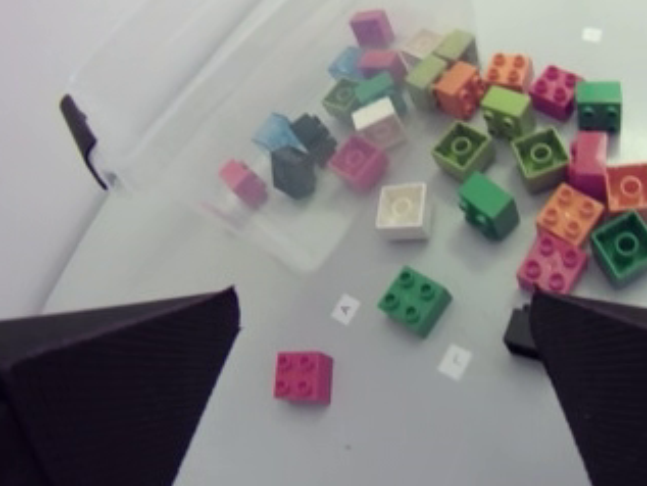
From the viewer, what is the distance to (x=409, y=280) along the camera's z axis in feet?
0.899

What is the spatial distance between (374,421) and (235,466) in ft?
0.361

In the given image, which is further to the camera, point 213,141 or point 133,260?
point 133,260

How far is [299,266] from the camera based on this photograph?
0.326m

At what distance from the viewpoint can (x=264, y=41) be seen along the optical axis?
194 millimetres

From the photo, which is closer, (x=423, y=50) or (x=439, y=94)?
(x=423, y=50)

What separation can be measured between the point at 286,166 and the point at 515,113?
15.3cm

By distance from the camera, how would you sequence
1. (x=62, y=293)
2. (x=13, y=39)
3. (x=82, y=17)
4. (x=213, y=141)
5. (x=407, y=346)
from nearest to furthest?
(x=213, y=141), (x=407, y=346), (x=13, y=39), (x=82, y=17), (x=62, y=293)

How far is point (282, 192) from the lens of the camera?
272 mm

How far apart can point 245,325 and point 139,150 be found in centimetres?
19.2

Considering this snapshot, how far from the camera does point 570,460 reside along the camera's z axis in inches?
8.02

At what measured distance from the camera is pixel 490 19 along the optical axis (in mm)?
365

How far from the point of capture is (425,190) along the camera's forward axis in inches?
11.63

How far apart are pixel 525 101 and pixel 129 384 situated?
29.0 cm

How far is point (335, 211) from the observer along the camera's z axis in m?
0.319

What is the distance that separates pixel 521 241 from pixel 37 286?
54.8 cm

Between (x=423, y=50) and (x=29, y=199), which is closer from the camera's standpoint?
(x=423, y=50)

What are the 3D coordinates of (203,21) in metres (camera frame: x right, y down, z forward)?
(-0.102, -0.174, 0.335)

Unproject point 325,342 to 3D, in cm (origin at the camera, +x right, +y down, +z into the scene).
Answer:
(0.0, 6.7, 30.9)

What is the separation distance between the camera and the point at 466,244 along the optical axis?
0.290m

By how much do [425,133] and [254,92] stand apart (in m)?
0.171

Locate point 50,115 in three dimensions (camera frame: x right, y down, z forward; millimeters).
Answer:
(-324, -134, 458)

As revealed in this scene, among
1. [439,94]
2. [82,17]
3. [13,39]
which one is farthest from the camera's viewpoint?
[82,17]
